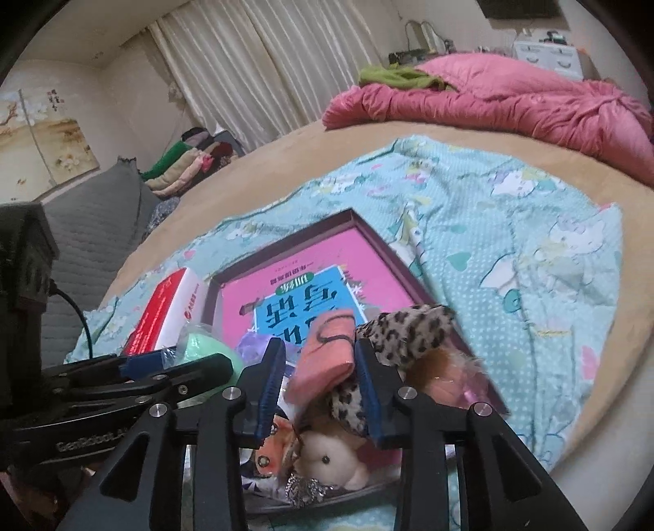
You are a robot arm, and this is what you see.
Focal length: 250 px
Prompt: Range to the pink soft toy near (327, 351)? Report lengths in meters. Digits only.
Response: 0.125

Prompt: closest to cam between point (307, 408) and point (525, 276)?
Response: point (307, 408)

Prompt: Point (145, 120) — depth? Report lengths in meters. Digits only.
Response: 1.818

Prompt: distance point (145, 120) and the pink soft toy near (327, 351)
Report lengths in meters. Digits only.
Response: 3.105

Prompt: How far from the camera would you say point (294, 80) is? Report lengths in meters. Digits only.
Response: 2.079

